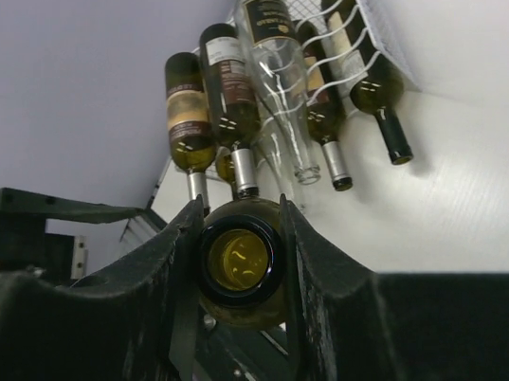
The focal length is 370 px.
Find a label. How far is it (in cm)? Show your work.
Location: (266, 11)
Edge pixels: (249, 24), (288, 14)
Span in the image = sqrt((288 - 249)**2 + (24 - 14)**2) = 40 px
Real span ~ 5.8 cm
Depth = focal length * real span / span in the image = 370 * 5.8 / 40 = 53.6 cm
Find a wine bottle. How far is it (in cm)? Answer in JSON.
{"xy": [325, 113], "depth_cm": 54.3}
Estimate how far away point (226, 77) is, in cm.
54.3
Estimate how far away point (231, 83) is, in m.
0.537
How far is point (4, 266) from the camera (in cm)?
31.5
